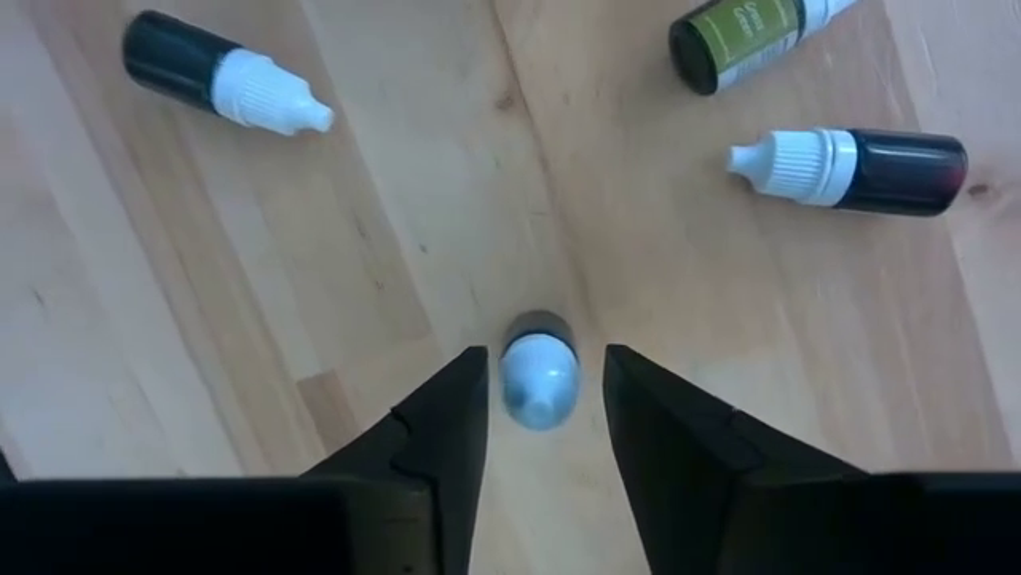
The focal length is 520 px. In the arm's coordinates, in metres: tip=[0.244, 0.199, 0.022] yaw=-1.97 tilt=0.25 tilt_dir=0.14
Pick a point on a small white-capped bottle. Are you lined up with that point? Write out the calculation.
Small white-capped bottle: pixel (540, 369)
Where the gripper would land: (555, 373)
Offset right in the image ≈ -0.002 m
Offset up in the image ≈ 0.002 m
Image right, in the arm's axes = (cos(yaw), sin(yaw)) = (cos(-1.97), sin(-1.97)) = (-0.389, -0.921)
Image up, in the arm's axes = (-sin(yaw), cos(yaw)) = (0.921, -0.389)
Move = offset right · image right + offset up · image up = -0.002 · (-0.389, -0.921) + 0.002 · (0.921, -0.389) = (0.003, 0.001) m
Goal = tip + move = (0.244, 0.199) + (0.003, 0.001) = (0.247, 0.200) m
Distance to move = √(0.003² + 0.001²) = 0.003 m
Lined up (within 0.02 m)? 0.003 < 0.02, so yes
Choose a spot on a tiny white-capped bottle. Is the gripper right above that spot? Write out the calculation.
Tiny white-capped bottle: pixel (185, 63)
Where the gripper would land: (555, 373)
Offset right in the image ≈ -0.087 m
Offset up in the image ≈ 0.067 m
Image right, in the arm's axes = (cos(yaw), sin(yaw)) = (cos(-1.97), sin(-1.97)) = (-0.389, -0.921)
Image up, in the arm's axes = (-sin(yaw), cos(yaw)) = (0.921, -0.389)
Move = offset right · image right + offset up · image up = -0.087 · (-0.389, -0.921) + 0.067 · (0.921, -0.389) = (0.096, 0.054) m
Goal = tip + move = (0.244, 0.199) + (0.096, 0.054) = (0.340, 0.253) m
Distance to move = √(0.096² + 0.054²) = 0.110 m
Lined up (within 0.02 m)? 0.110 ≥ 0.02, so no
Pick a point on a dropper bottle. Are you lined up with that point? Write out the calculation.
Dropper bottle: pixel (863, 170)
Where the gripper would land: (555, 373)
Offset right in the image ≈ 0.066 m
Offset up in the image ≈ 0.043 m
Image right, in the arm's axes = (cos(yaw), sin(yaw)) = (cos(-1.97), sin(-1.97)) = (-0.389, -0.921)
Image up, in the arm's axes = (-sin(yaw), cos(yaw)) = (0.921, -0.389)
Move = offset right · image right + offset up · image up = 0.066 · (-0.389, -0.921) + 0.043 · (0.921, -0.389) = (0.014, -0.078) m
Goal = tip + move = (0.244, 0.199) + (0.014, -0.078) = (0.258, 0.121) m
Distance to move = √(0.014² + (-0.078)²) = 0.079 m
Lined up (within 0.02 m)? 0.079 ≥ 0.02, so no
